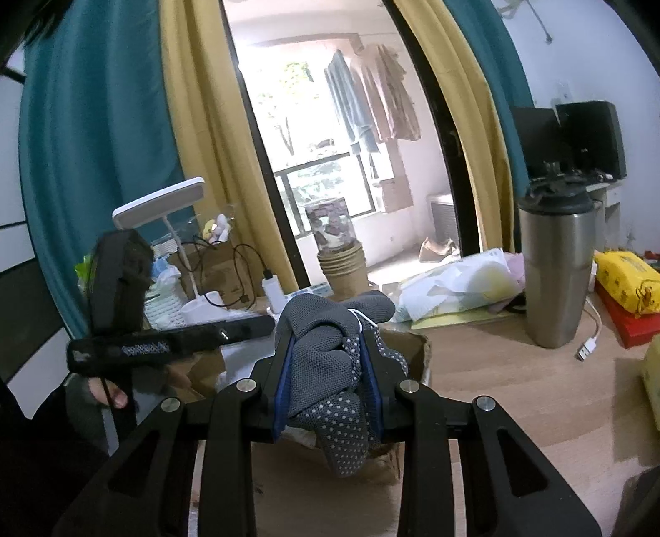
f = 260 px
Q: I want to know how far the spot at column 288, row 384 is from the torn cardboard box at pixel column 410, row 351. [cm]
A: 16.9 centimeters.
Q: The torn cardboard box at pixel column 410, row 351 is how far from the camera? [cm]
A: 22.8 centimeters.
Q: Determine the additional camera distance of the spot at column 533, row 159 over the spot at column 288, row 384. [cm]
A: 85.9 centimeters.
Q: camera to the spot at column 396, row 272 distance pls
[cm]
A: 228.9 centimeters.
